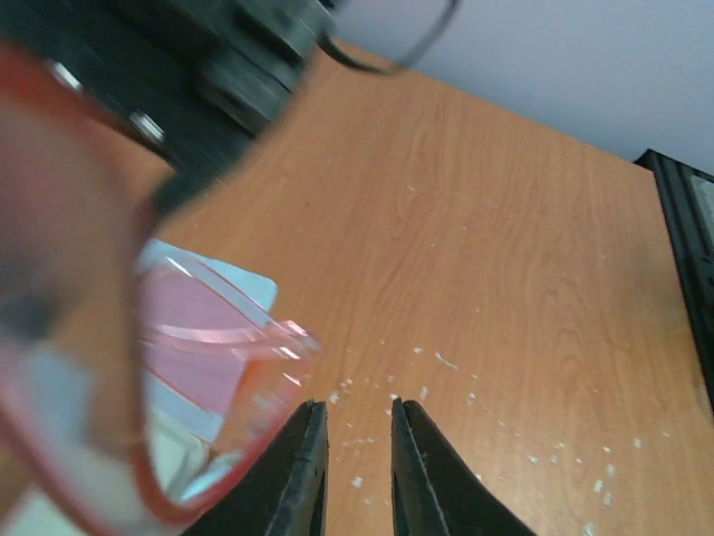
1. From the camera, how far is pixel column 590, row 371?
373 millimeters.
2. From this vantage point, how far off is pixel column 257, row 316?
325 millimeters.
3. What depth would a depth sensor at the camera report for pixel column 302, row 377?
306 millimeters.
4. Say which is more distant from the camera: pixel column 417, row 250 or pixel column 350, row 343.
Pixel column 417, row 250.
5. Is pixel column 203, row 265 less than 800 millimeters from the camera? (yes/no)
Yes.
6. At what distance from the camera does pixel column 434, row 401 appear?
320 millimeters.
7. How far is pixel column 590, row 371 located from pixel column 302, row 377?
249 millimeters.
